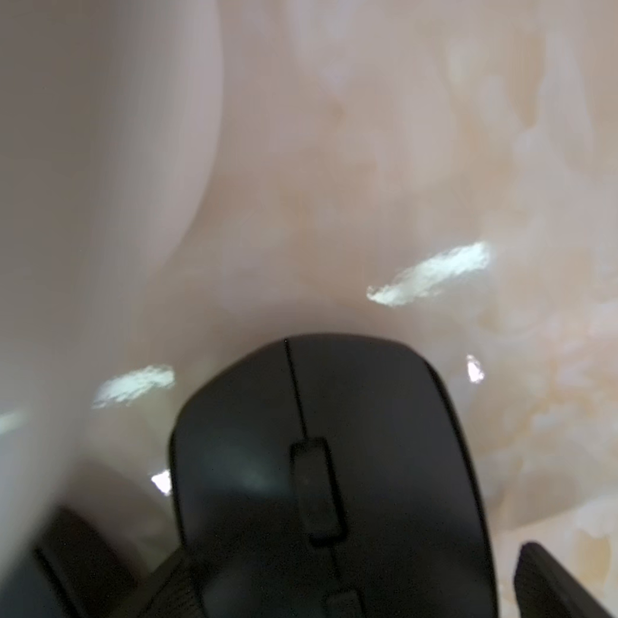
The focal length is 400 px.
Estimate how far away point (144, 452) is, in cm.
8.7
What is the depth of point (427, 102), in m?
0.071
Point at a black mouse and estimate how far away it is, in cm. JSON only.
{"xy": [329, 500], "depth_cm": 6.6}
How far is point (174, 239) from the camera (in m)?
0.074
